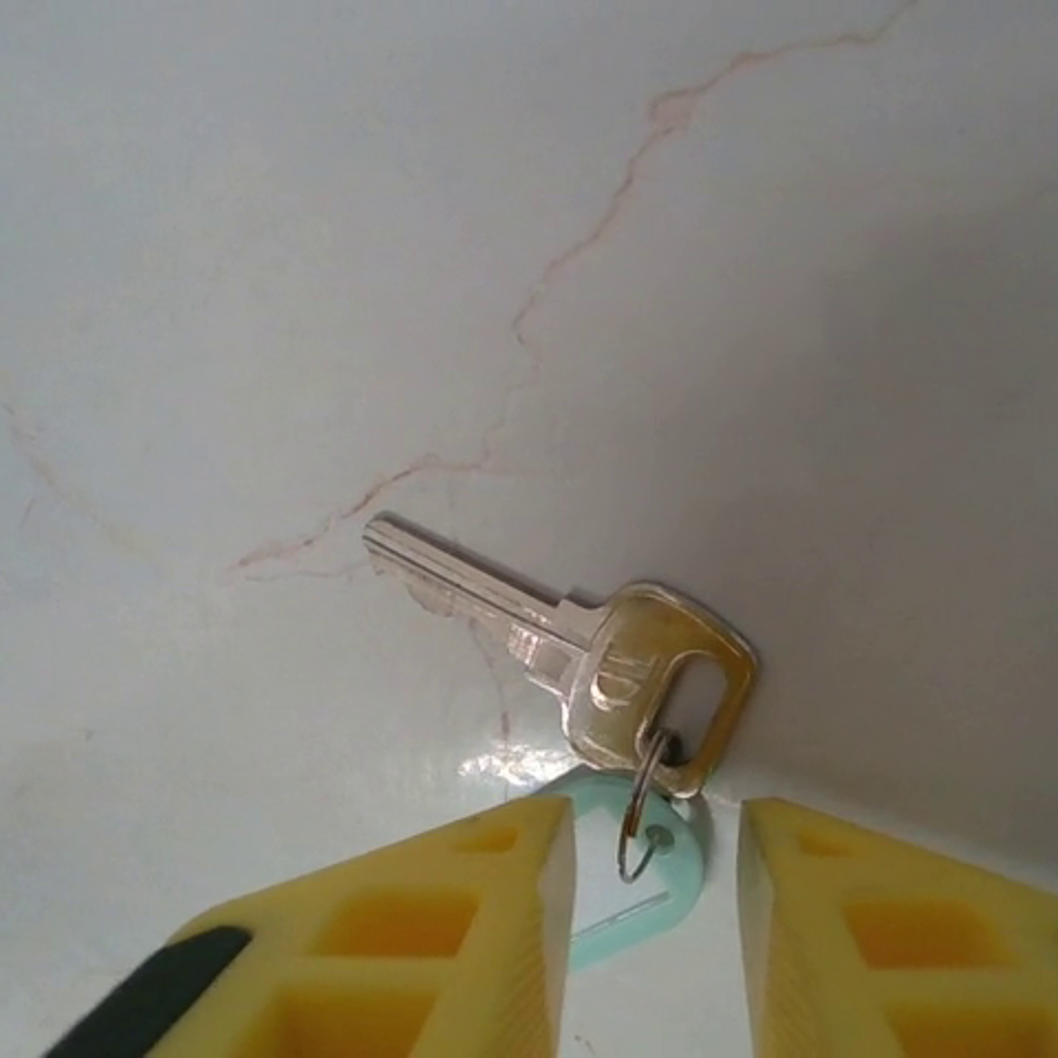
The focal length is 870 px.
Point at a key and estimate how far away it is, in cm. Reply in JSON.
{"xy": [609, 660], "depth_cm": 10.5}
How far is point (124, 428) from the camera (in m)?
0.12
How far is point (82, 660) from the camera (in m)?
0.13
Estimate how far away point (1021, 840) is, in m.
0.10
